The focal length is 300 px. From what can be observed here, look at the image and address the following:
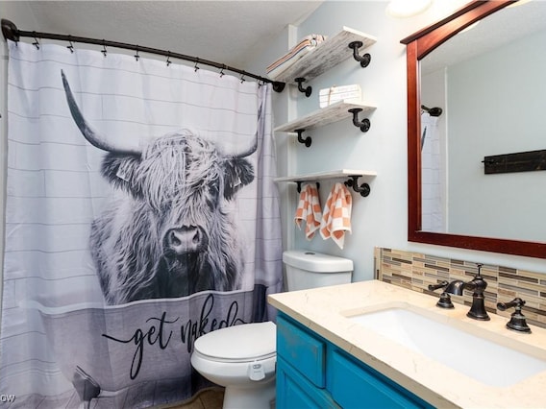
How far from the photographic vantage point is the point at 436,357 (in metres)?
0.90

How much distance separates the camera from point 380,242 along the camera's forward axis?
1.38 meters

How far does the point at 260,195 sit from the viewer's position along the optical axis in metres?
1.95

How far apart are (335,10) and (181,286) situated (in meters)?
1.76

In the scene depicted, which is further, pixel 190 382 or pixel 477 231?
pixel 190 382

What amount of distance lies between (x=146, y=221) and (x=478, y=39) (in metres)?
1.64

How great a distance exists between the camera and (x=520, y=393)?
1.82ft

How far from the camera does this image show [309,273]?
153 cm

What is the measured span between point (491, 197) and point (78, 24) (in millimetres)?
2555

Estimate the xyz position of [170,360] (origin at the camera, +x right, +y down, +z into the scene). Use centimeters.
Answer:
(-58, 89, 170)

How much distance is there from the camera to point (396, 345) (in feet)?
2.42

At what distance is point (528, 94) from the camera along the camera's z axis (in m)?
0.90

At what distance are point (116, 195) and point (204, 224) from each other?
488 mm

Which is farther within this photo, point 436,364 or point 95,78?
point 95,78

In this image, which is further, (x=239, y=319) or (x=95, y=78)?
(x=239, y=319)

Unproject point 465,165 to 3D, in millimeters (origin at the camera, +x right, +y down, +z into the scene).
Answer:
(675, -137, 1066)

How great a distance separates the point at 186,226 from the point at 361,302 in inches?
41.9

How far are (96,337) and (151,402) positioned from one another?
50cm

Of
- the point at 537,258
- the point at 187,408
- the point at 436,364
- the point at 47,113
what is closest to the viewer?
the point at 436,364

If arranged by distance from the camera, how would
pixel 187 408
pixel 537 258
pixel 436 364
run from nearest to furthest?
pixel 436 364
pixel 537 258
pixel 187 408

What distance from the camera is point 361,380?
2.41 ft

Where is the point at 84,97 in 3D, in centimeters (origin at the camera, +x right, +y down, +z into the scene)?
(-95, -54, 150)

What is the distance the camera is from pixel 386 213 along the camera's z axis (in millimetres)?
1352
